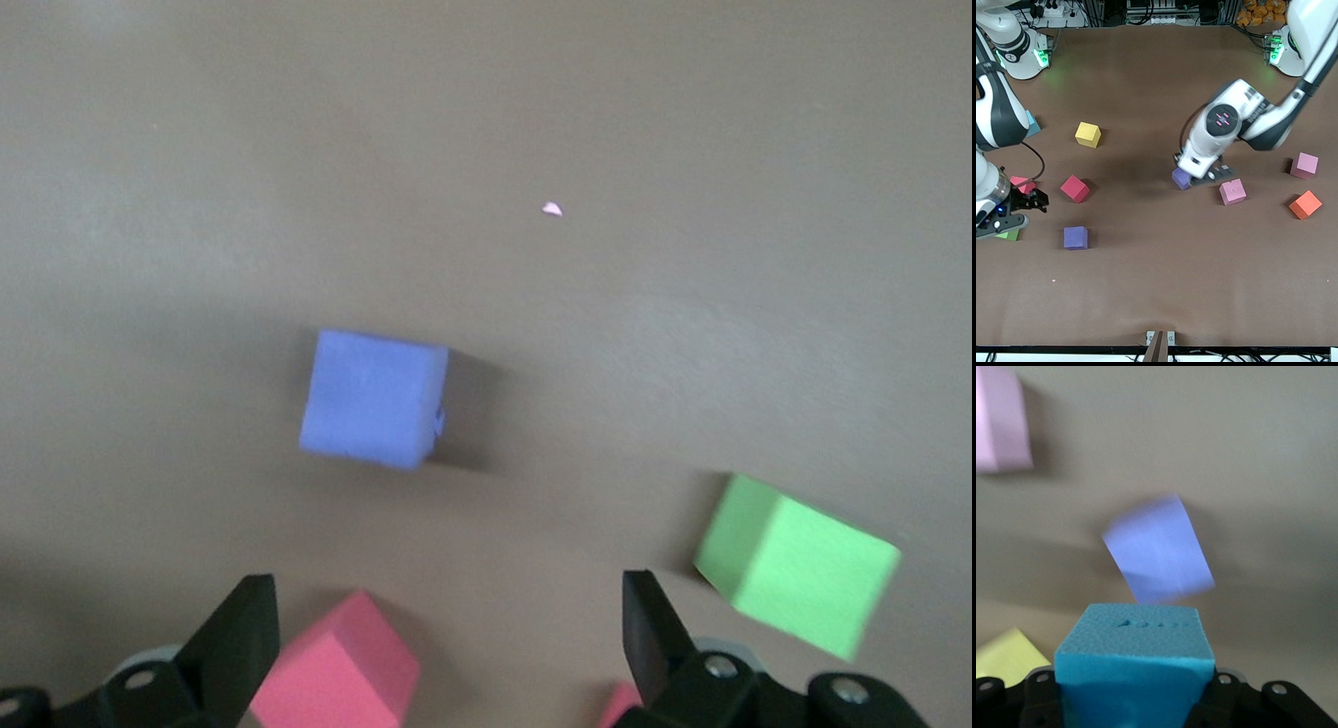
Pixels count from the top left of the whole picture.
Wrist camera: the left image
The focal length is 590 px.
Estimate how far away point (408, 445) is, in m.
0.291
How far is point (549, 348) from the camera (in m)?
0.345
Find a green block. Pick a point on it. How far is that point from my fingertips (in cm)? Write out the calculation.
Where the fingertips would meet: at (450, 579), depth ≈ 16.4 cm
Green block: at (796, 563), depth ≈ 28.0 cm
Forward = object depth − fingertip depth = 28.0 − 16.4 = 11.6 cm
Right of the fingertips ≈ 15.8 cm
Down from the fingertips ≈ 3.5 cm
Straight-line distance = √(forward² + right² + down²) = √(11.6² + 15.8² + 3.5²) = 19.9 cm
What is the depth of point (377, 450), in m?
0.292
